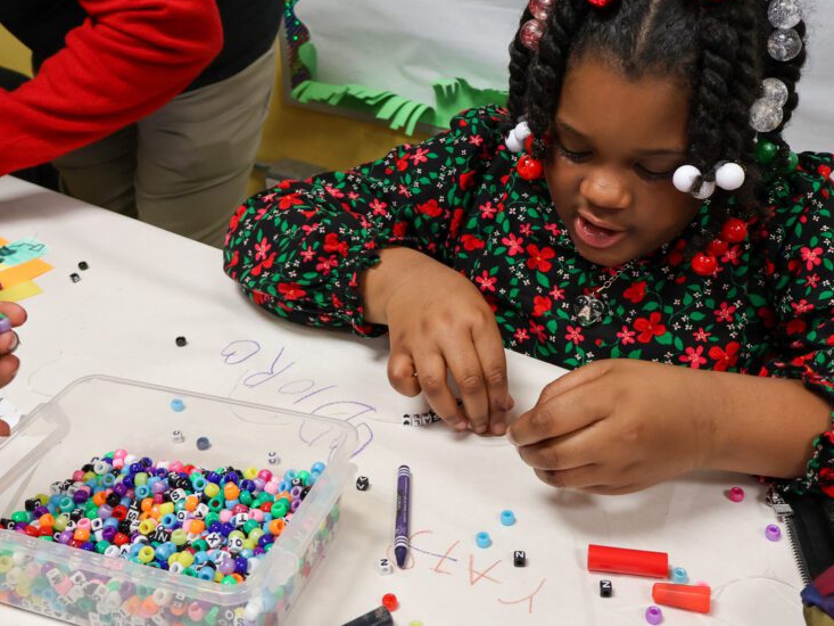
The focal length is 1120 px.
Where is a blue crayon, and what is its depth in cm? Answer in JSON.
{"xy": [402, 516], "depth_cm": 66.1}
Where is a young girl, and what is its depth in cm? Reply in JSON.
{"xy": [645, 250], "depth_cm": 76.2}
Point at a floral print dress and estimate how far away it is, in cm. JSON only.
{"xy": [657, 299], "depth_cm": 80.2}
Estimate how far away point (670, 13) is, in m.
0.692
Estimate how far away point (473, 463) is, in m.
0.708
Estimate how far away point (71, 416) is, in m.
0.710
